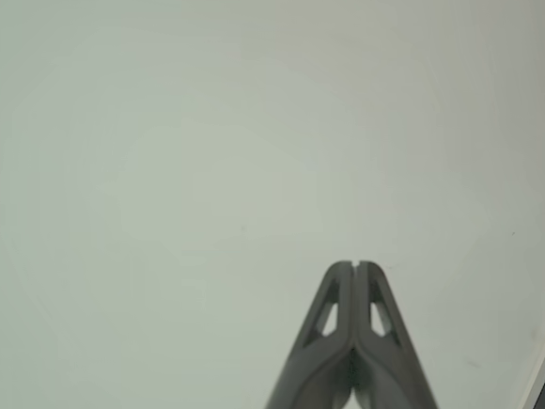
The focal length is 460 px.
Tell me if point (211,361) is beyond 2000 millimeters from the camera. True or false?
False
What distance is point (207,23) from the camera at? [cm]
Depth: 58.8 centimeters.
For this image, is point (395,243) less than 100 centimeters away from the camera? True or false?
True
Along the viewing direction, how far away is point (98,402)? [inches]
I'd say 35.8 inches.
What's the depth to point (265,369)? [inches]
Approximately 32.8 inches.
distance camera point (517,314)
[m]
It's about 0.716 meters away.
